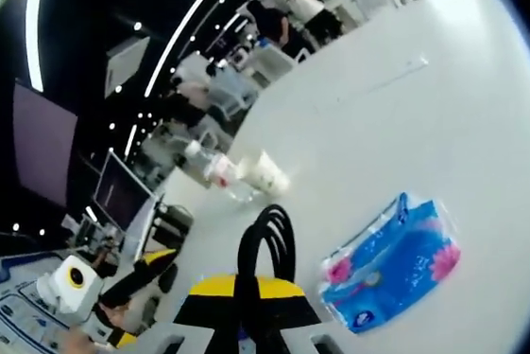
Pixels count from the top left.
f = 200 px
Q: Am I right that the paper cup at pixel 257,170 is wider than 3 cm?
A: Yes
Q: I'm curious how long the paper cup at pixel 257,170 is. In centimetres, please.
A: ~10 cm
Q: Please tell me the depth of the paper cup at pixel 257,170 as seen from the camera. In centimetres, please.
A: ~33 cm
